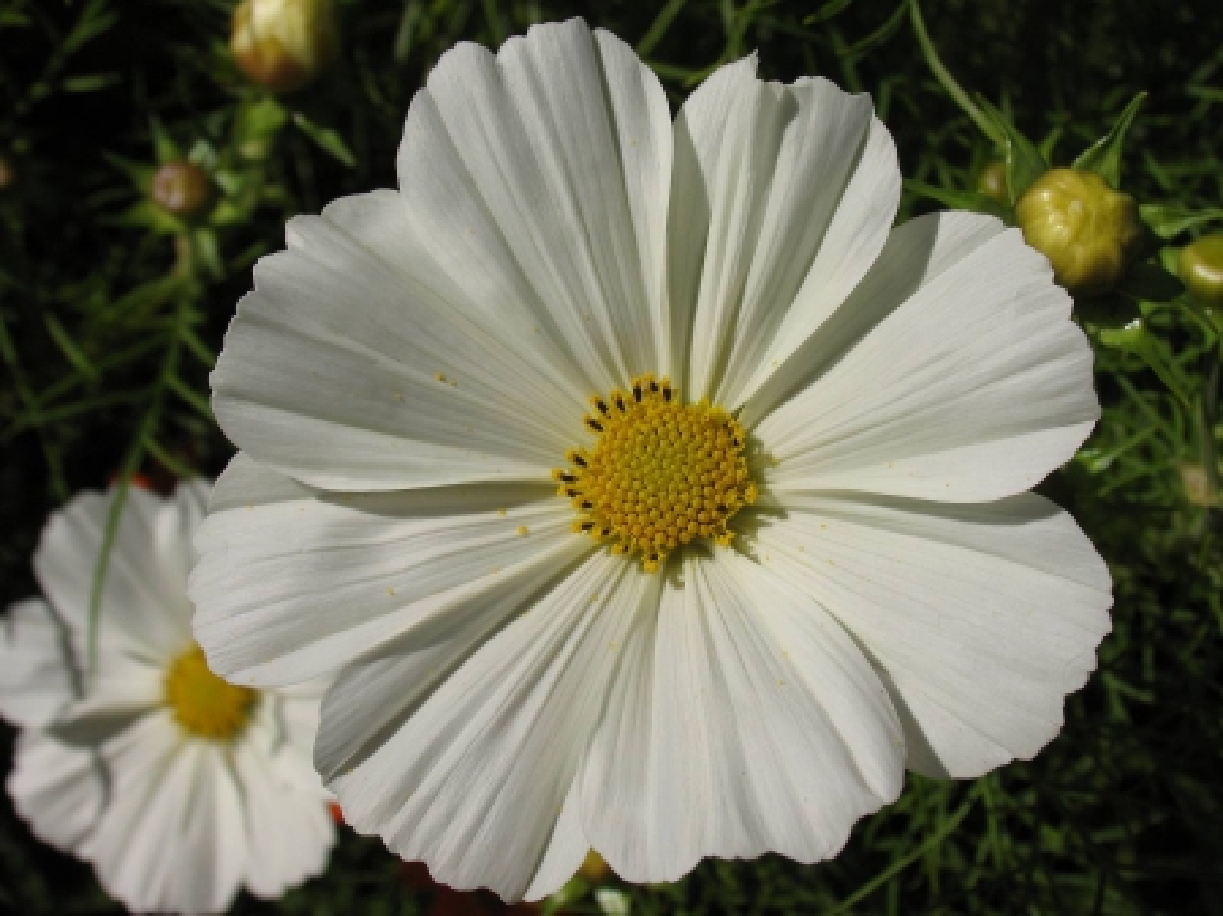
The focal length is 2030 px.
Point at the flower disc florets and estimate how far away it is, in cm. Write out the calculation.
Pixel: (659, 471)
Edge pixels: (561, 485), (746, 460)
Span in the image = √((746 - 561)² + (485 - 460)²) = 187 px
Physical span ≈ 1.6 cm
Depth = focal length · physical span / span in the image = 2030 · 1.6 / 187 = 17.4 cm
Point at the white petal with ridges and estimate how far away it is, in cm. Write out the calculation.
Pixel: (351, 564)
Edge pixels: (194, 596), (569, 520)
Span in the image = √((569 - 194)² + (596 - 520)²) = 383 px
Physical span ≈ 3.2 cm
Depth = focal length · physical span / span in the image = 2030 · 3.2 / 383 = 17.0 cm
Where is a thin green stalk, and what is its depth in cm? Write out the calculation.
Pixel: (129, 474)
Edge pixels: (88, 675), (186, 297)
Span in the image = √((186 - 88)² + (675 - 297)²) = 390 px
Physical span ≈ 4.0 cm
Depth = focal length · physical span / span in the image = 2030 · 4.0 / 390 = 20.8 cm
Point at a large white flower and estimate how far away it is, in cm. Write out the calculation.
Pixel: (688, 479)
Edge pixels: (224, 422), (1072, 520)
Span in the image = √((1072 - 224)² + (520 - 422)²) = 854 px
Physical span ≈ 7.1 cm
Depth = focal length · physical span / span in the image = 2030 · 7.1 / 854 = 16.9 cm
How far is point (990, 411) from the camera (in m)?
0.160
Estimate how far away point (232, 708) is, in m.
0.245
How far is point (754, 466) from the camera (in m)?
0.177
